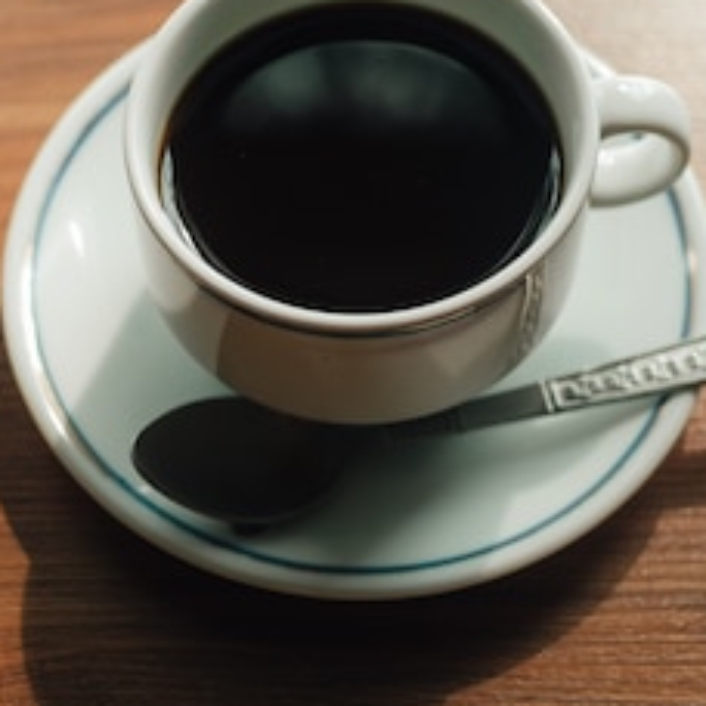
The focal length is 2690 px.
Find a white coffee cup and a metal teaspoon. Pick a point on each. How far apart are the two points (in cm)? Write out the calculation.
White coffee cup: at (428, 332), depth ≈ 48.0 cm
Metal teaspoon: at (311, 456), depth ≈ 51.7 cm
Offset across the image ≈ 3.3 cm
Depth offset = 51.7 - 48.0 = 3.7 cm
Straight-line distance = sqrt(offset across the image^2 + depth offset^2) = sqrt(3.3^2 + 3.7^2) = 5.0 cm
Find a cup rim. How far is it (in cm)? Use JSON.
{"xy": [385, 317], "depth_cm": 47.5}
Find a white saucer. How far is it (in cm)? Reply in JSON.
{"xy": [413, 484], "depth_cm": 52.0}
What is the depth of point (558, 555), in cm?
53.1
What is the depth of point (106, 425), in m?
0.524
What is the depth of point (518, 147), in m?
0.520
